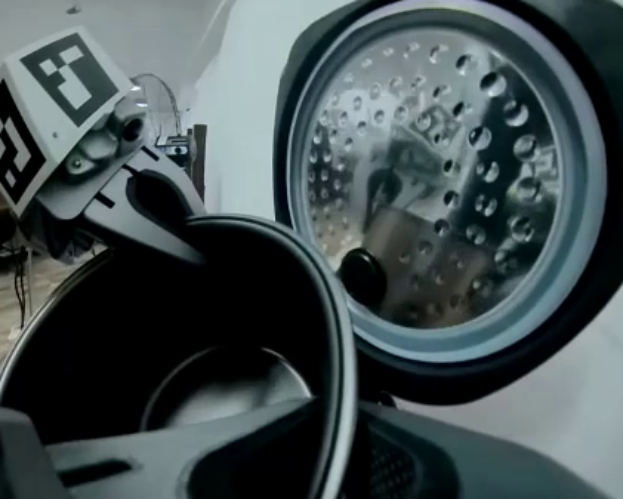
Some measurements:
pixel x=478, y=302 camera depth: 9.5 cm
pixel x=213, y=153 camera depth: 138.3 cm
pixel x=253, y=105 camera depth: 80.1 cm
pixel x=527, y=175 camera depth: 6.9 cm
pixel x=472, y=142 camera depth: 8.8 cm
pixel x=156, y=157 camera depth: 16.9 cm
